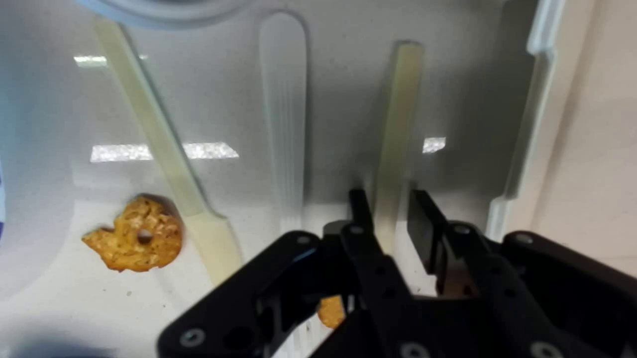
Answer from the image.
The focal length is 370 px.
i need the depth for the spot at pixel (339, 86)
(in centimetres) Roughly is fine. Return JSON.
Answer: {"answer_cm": 14}
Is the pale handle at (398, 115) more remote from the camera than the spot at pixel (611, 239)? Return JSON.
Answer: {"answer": false}
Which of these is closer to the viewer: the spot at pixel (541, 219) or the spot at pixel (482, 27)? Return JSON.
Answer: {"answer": "spot at pixel (482, 27)"}
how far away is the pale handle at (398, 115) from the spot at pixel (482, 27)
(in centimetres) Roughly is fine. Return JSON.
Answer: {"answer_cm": 5}
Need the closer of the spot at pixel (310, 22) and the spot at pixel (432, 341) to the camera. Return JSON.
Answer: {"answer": "spot at pixel (432, 341)"}
